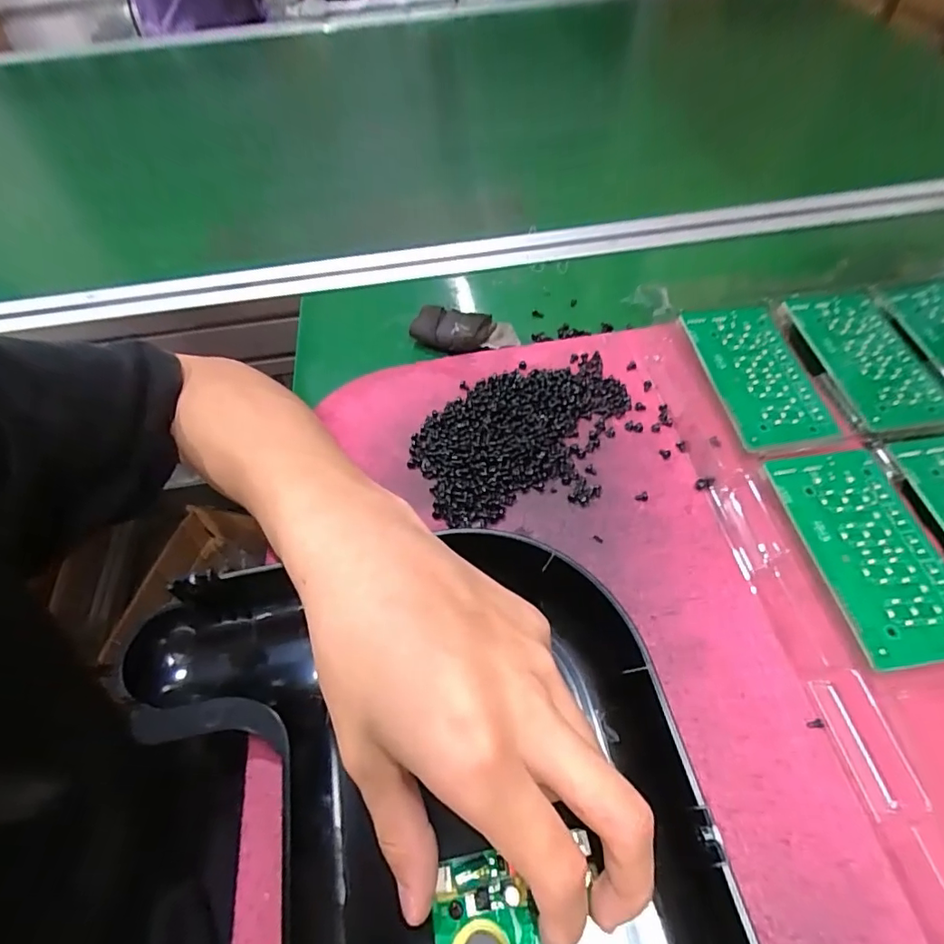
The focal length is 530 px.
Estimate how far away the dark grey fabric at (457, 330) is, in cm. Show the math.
Opposite edges: (410, 324), (489, 338)
Actual size ≈ 5.5 cm
Size in the image = √((489 − 410)² + (338 − 324)²) = 80 px
Depth = focal length × actual size / size in the image = 530 × 5.5 / 80 = 36.4 cm
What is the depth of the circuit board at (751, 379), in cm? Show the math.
Opposite edges: (682, 315), (840, 437)
Actual size ≈ 11.8 cm
Size in the image = √((840 − 682)² + (437 − 315)²) = 200 px
Depth = focal length × actual size / size in the image = 530 × 11.8 / 200 = 31.3 cm
